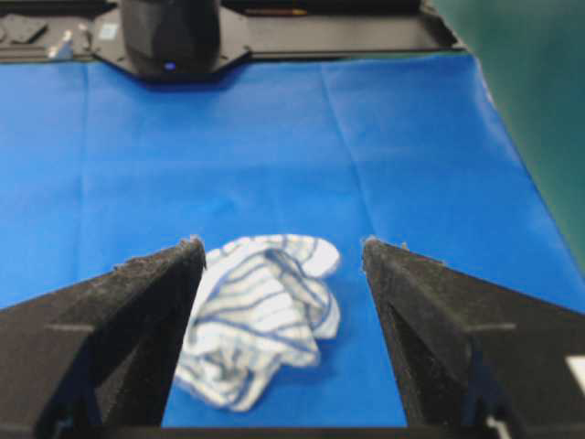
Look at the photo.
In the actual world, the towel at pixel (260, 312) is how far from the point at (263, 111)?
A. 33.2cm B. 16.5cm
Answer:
A
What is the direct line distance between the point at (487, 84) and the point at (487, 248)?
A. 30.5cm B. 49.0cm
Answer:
A
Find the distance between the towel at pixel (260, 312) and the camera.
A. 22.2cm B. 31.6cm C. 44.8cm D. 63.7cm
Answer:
C
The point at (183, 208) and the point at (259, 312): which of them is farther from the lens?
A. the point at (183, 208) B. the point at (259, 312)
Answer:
A
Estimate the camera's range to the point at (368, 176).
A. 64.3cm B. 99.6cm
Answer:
A
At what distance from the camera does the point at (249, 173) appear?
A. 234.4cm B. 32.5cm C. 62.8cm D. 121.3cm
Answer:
C
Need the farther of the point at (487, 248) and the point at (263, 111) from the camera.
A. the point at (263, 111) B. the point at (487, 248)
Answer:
A
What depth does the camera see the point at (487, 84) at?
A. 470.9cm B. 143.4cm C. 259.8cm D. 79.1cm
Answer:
D
